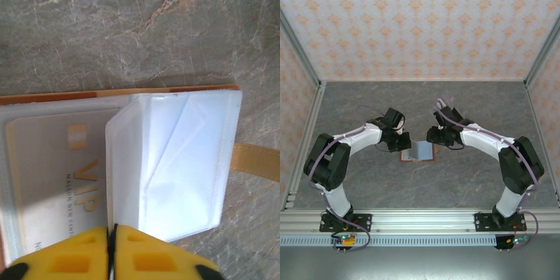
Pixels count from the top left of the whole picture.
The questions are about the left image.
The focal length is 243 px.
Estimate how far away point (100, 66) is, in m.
0.111
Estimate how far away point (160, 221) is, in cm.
14.7
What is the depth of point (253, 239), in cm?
24.1
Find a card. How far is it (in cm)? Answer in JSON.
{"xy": [52, 178], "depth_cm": 10.5}
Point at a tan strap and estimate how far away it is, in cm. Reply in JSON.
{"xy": [271, 167], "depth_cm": 15.1}
